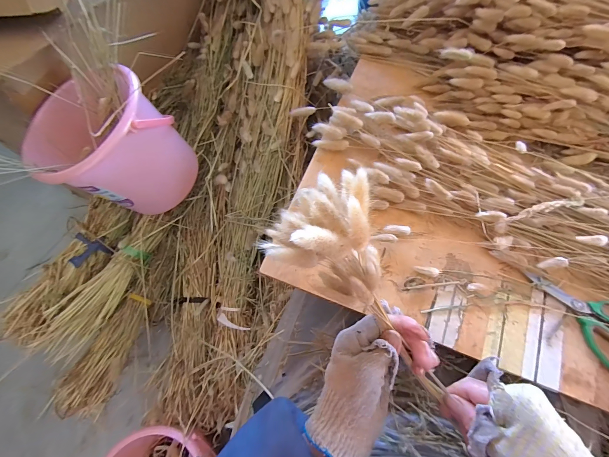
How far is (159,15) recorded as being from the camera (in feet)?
2.014

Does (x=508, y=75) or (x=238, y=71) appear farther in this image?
(x=238, y=71)

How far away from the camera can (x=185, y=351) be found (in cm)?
60.5

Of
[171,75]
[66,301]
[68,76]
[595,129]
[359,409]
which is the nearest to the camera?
[359,409]

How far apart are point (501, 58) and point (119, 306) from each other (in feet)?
2.689

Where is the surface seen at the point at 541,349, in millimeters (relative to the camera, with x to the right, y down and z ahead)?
(279, 142, 339)

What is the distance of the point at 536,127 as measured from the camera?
1.404ft

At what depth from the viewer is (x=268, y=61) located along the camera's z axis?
0.644m

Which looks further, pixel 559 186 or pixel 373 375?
pixel 559 186

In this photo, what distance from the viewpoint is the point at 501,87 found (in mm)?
436

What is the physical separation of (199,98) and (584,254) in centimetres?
73.2

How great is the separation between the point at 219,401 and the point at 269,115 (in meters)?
0.595

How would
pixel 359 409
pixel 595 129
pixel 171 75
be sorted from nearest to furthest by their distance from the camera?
pixel 359 409, pixel 595 129, pixel 171 75

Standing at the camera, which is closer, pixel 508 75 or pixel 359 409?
pixel 359 409

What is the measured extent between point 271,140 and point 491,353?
19.91 inches

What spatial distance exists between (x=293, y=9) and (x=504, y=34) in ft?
1.301

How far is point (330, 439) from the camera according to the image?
9.82 inches

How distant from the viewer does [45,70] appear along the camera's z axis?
0.466m

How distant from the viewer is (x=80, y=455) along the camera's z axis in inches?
27.89

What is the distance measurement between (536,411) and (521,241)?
0.220 m

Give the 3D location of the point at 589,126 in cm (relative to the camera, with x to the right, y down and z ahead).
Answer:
(39.9, -14.3, 40.5)

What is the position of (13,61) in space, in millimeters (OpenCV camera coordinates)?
(-419, -241, 416)

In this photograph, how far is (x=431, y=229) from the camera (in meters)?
0.410
